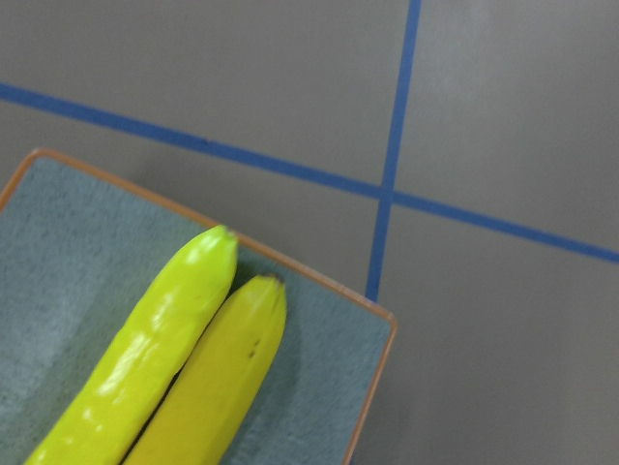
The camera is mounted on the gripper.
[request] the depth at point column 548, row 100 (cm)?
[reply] 39.2 centimetres
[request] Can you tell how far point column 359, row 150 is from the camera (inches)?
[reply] 13.1 inches
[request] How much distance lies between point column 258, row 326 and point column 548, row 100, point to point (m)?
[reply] 0.335 metres
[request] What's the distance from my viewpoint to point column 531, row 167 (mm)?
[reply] 378 millimetres
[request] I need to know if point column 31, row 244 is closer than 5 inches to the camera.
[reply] Nope
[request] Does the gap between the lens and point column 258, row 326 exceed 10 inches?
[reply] Nope
